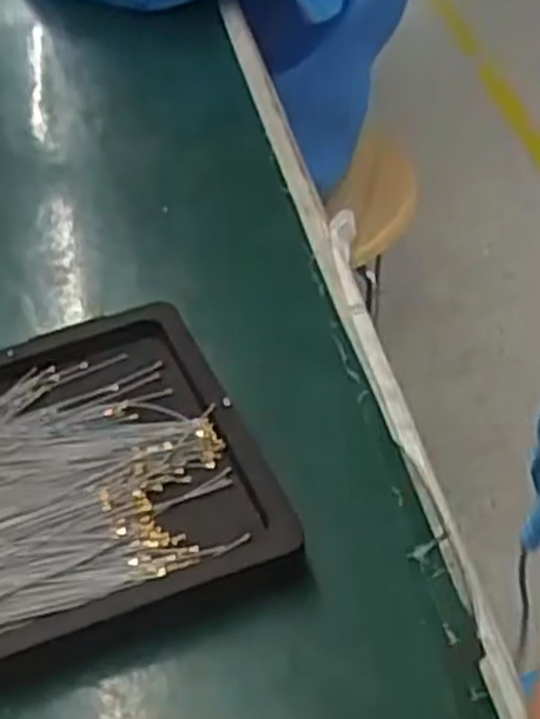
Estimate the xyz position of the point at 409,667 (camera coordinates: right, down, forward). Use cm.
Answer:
(5.0, 11.0, 31.7)

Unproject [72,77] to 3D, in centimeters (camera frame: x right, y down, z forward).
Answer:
(-13.3, -18.0, 64.8)

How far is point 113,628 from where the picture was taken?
31.5cm

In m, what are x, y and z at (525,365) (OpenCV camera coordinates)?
(0.406, 0.020, 1.544)

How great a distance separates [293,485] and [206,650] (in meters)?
0.079

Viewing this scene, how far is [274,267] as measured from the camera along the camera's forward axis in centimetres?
47.9

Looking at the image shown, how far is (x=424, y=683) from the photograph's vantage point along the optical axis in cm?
31.2

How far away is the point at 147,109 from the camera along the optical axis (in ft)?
2.005

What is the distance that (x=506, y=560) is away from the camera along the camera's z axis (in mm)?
1166

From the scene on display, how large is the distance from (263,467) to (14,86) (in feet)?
1.301

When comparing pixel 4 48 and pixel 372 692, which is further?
pixel 4 48

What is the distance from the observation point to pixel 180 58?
663 mm

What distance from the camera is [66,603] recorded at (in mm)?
321

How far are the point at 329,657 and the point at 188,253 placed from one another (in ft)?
0.827

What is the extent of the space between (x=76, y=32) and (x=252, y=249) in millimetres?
315

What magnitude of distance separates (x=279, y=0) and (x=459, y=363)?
0.880m

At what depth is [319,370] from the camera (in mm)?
428

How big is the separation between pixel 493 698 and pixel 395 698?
1.31 inches

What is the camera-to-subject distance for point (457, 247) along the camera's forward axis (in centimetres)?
185.4
